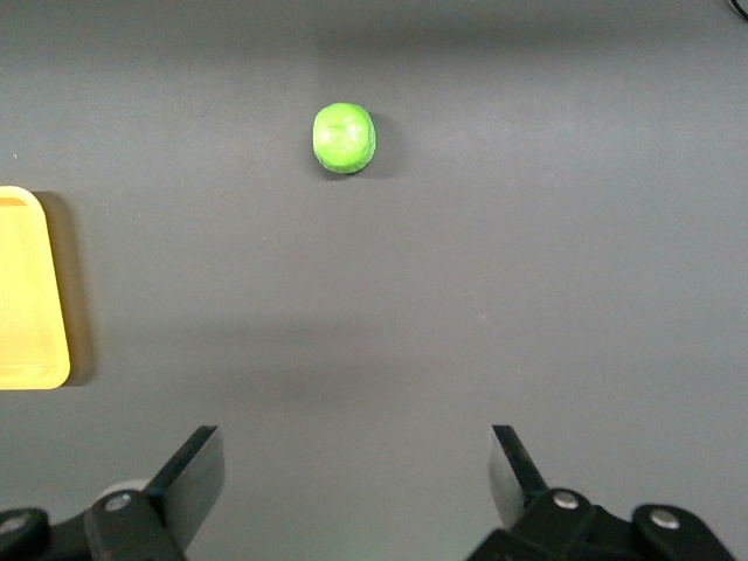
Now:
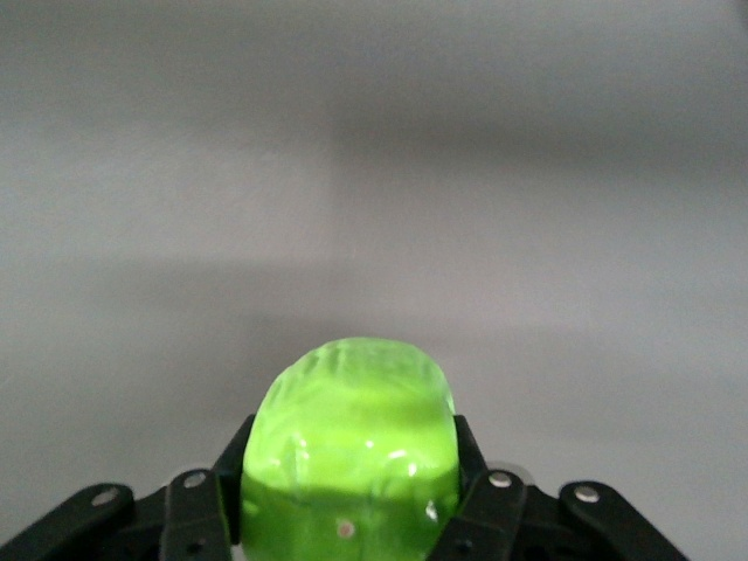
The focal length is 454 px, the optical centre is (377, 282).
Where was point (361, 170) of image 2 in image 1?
[328, 68]
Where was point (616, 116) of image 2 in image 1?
[469, 22]
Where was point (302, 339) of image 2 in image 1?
[303, 173]
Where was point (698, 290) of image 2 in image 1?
[530, 121]
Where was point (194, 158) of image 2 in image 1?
[234, 71]
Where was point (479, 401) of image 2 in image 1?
[409, 202]
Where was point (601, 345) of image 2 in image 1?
[477, 160]
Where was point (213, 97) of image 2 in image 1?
[242, 35]
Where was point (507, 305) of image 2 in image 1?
[419, 141]
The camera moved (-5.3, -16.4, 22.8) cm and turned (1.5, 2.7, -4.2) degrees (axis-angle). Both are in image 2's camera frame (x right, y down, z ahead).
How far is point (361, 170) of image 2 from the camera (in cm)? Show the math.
In image 1: (328, 68)
Lens distortion: small
Corrected for the turn = (328, 68) rotated by (-1.5, -2.7, 4.2) degrees = (322, 77)
Parallax in y = 77 − 170 = -93 px
Pixels from centre = 77 − 282 = -205 px
Depth = (focal length × move down − pixels from centre × move ahead) / parallax = (454 × (-16.4) − (-205) × 22.8) / (-93) = (-7445.6 − (-4674)) / (-93) = -2771.6 / (-93) = 29.8 cm
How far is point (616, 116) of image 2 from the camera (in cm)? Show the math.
In image 1: (469, 22)
Lens distortion: small
Corrected for the turn = (469, 22) rotated by (-1.5, -2.7, 4.2) degrees = (464, 46)
Parallax in x = 464 − 616 = -152 px
Pixels from centre = 464 − 377 = 87 px
Depth = (focal length × move right − pixels from centre × move ahead) / parallax = (454 × (-5.3) − 87 × 22.8) / (-152) = (-2406.2 − 1983.6) / (-152) = -4389.8 / (-152) = 28.9 cm
